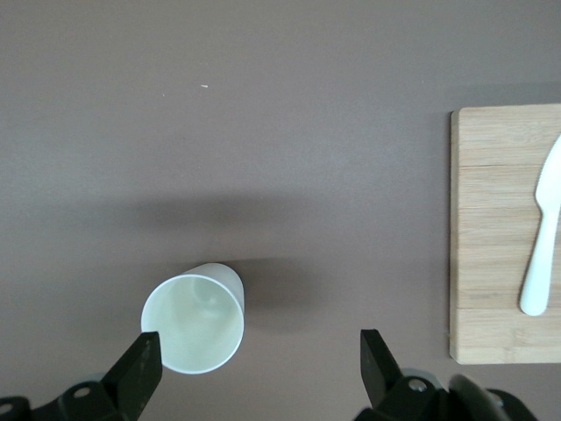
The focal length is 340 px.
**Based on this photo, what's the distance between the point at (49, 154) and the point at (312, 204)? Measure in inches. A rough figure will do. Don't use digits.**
Ten inches

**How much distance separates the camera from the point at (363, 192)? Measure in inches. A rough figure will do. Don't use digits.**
Thirteen inches

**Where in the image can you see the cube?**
Cube not visible

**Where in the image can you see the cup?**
(195, 323)

